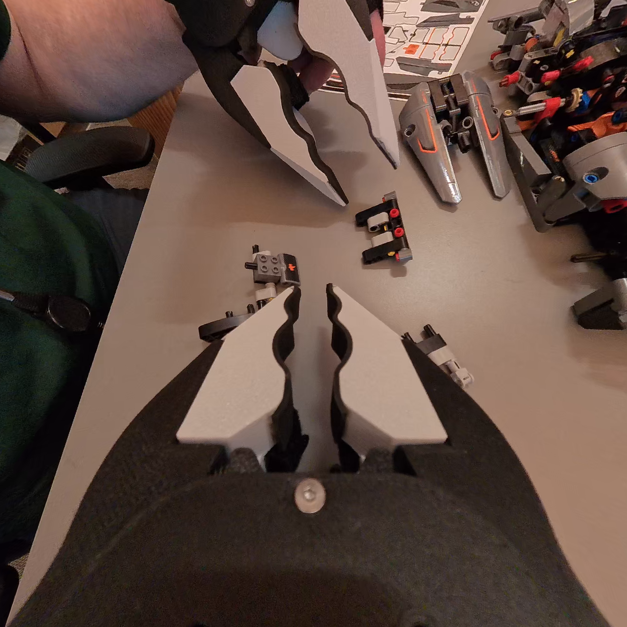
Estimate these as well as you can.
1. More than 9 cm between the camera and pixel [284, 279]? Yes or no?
yes
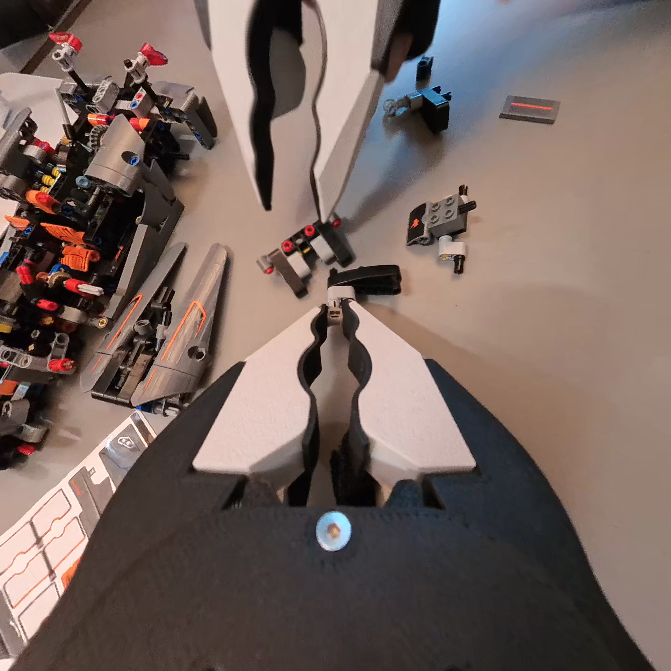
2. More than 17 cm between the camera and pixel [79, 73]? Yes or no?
yes
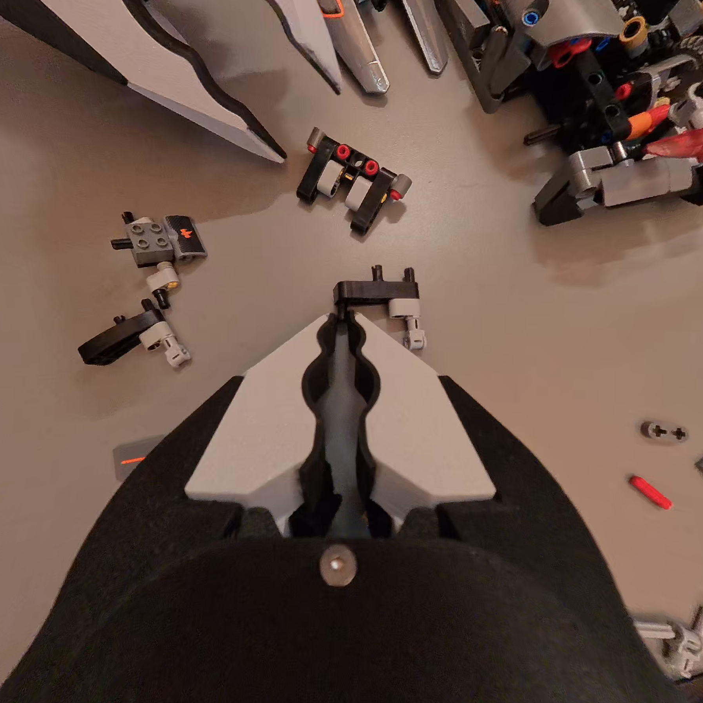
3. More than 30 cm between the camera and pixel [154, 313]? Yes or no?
no
